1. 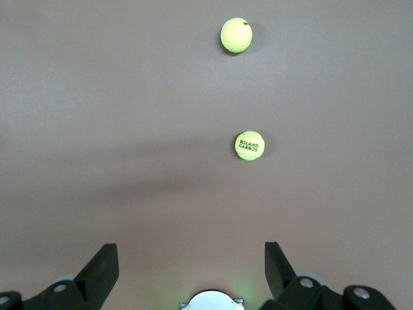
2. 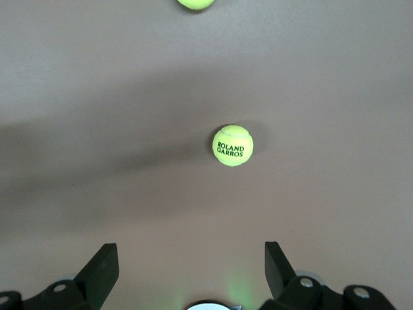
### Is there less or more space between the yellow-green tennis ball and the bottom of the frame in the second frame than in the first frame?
Less

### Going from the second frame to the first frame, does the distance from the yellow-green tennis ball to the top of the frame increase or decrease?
Decrease

